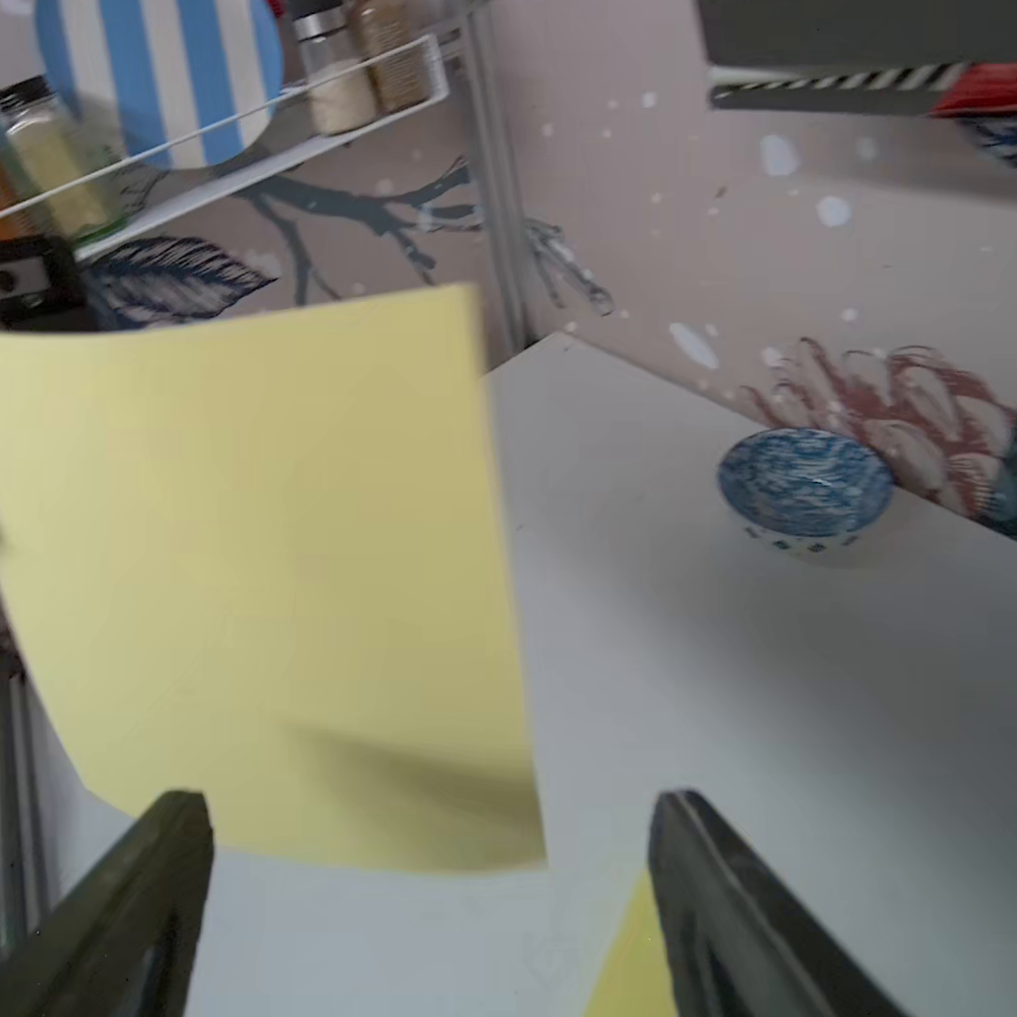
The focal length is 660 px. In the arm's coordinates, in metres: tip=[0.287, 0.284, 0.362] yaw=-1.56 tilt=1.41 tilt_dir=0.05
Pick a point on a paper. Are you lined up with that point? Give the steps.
Paper: pixel (233, 566)
Going straight down, the gripper lands at: (458, 891)
Gap right in the picture ≈ -0.021 m
Gap up in the picture ≈ 0.018 m
Picture right, in the arm's axes = (cos(yaw), sin(yaw)) = (cos(-1.56), sin(-1.56)) = (0.011, -1.000)
Picture up, in the arm's axes = (-sin(yaw), cos(yaw)) = (1.000, 0.011)
Move = gap right * picture right + gap up * picture up = -0.021 * (0.011, -1.000) + 0.018 * (1.000, 0.011) = (0.018, 0.021) m
New position = tip + move = (0.287, 0.284) + (0.018, 0.021) = (0.305, 0.305) m
Length of the move = sqrt(0.018^2 + 0.021^2) = 0.028 m
Lined up (within 0.02 m)? 0.028 >= 0.02, so no
